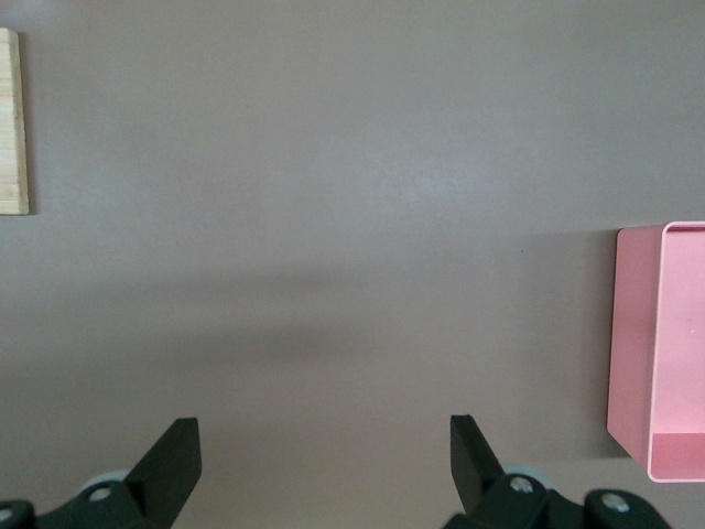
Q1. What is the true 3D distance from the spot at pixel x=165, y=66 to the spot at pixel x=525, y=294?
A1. 58.3 cm

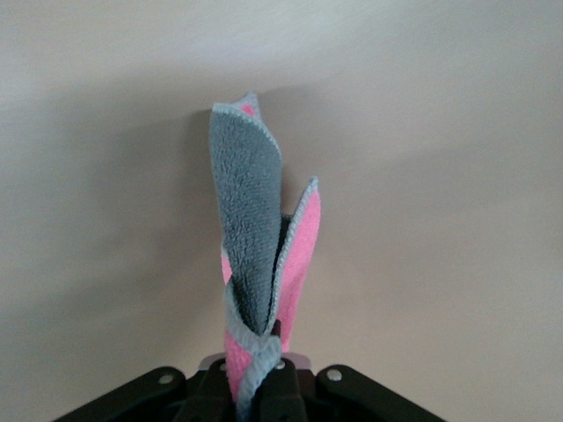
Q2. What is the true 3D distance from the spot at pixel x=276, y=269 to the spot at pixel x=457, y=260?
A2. 19.9 cm

